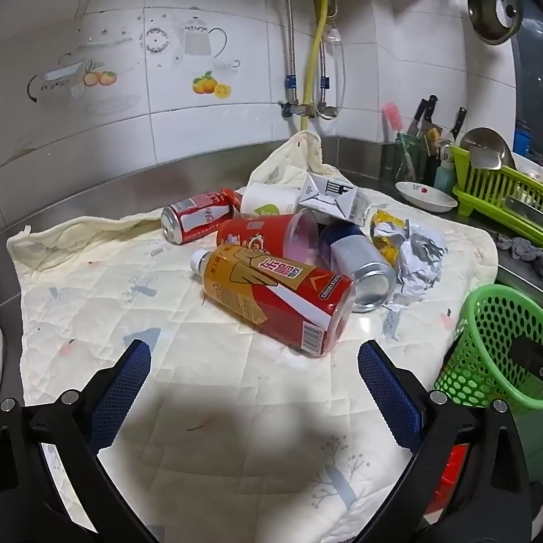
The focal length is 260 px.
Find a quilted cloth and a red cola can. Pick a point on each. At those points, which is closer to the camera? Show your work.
Quilted cloth: at (244, 438), depth: about 16.4 cm
Red cola can: at (195, 217), depth: about 38.6 cm
Depths: 16.4 < 38.6
Closer: quilted cloth
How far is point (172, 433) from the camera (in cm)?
16.5
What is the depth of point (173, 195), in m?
0.489
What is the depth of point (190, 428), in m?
0.169
